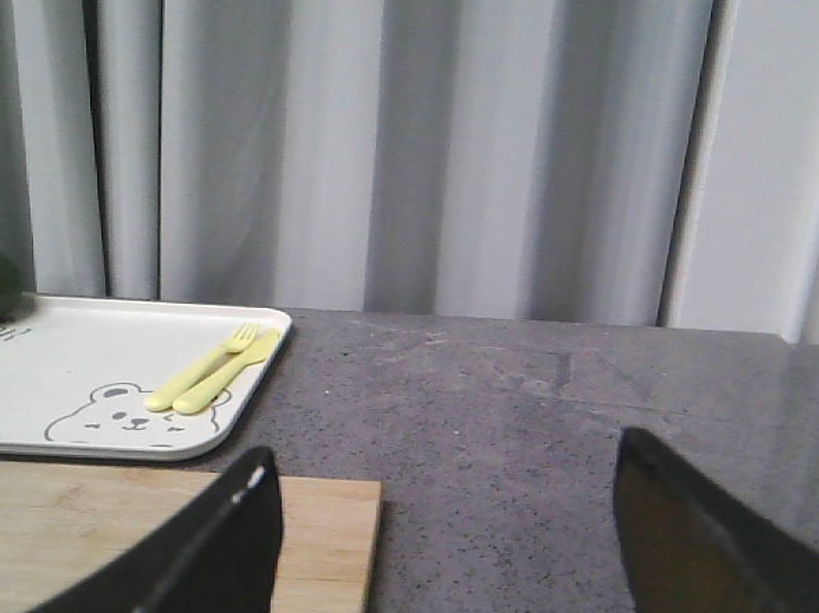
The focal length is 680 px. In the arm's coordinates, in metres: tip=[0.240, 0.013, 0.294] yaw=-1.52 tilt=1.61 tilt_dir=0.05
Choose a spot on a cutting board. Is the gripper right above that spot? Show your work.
Cutting board: at (72, 517)
Spot straight below the gripper: below the picture
Gap right in the picture: about -0.198 m
Gap up in the picture: about 0.211 m
Picture right, in the arm's axes = (cos(yaw), sin(yaw)) = (cos(-1.52), sin(-1.52)) = (0.051, -0.999)
Picture up, in the arm's axes = (-sin(yaw), cos(yaw)) = (0.999, 0.051)
Move = gap right * picture right + gap up * picture up = -0.198 * (0.051, -0.999) + 0.211 * (0.999, 0.051) = (0.201, 0.209) m
New position = tip + move = (0.240, 0.013) + (0.201, 0.209) = (0.441, 0.222) m
Length of the move = sqrt(0.201^2 + 0.209^2) = 0.290 m
Lined up (within 0.02 m)? 0.290 >= 0.02, so no
